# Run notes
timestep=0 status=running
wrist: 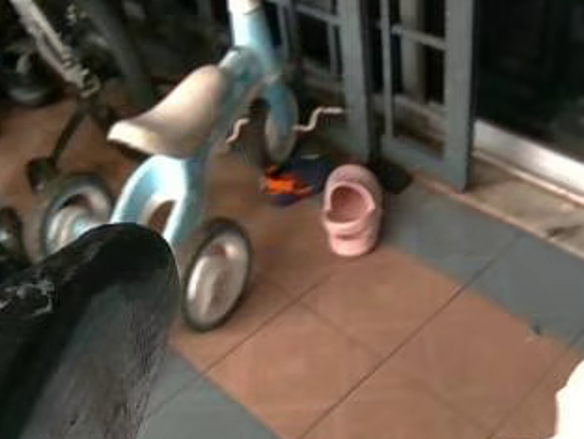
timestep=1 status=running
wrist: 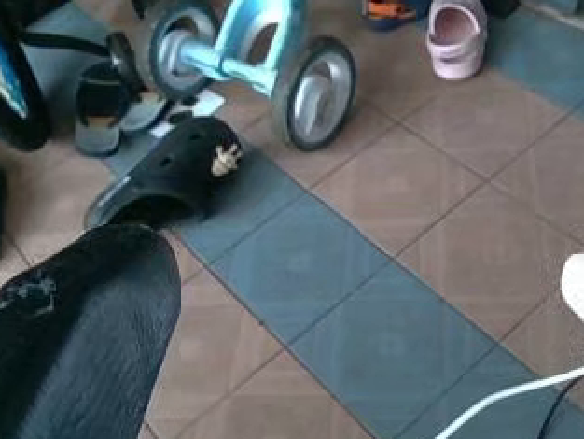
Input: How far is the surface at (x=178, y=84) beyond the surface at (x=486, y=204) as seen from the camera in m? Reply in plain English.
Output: By about 0.21 meters.
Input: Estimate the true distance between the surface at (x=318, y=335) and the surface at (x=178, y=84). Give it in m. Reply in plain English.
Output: roughly 0.49 meters
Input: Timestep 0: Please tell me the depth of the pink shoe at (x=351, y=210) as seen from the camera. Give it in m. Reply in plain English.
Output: The pink shoe at (x=351, y=210) sits about 1.21 meters away.
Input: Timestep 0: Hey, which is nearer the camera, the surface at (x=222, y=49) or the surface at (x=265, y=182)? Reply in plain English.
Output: The surface at (x=265, y=182) is closer to the camera.
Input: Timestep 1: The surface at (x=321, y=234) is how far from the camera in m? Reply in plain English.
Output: 1.04 meters or so.
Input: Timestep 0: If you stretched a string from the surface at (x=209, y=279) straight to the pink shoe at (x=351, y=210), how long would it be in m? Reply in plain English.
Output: It's about 0.27 meters.
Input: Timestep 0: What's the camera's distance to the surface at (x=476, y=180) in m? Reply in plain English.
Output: Roughly 1.27 meters.
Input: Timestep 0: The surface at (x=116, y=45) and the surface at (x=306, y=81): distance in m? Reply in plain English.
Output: Roughly 0.34 meters.
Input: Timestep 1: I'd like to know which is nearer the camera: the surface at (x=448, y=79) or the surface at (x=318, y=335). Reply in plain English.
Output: the surface at (x=318, y=335)
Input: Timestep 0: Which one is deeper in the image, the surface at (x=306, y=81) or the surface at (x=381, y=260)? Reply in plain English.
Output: My answer is the surface at (x=306, y=81).
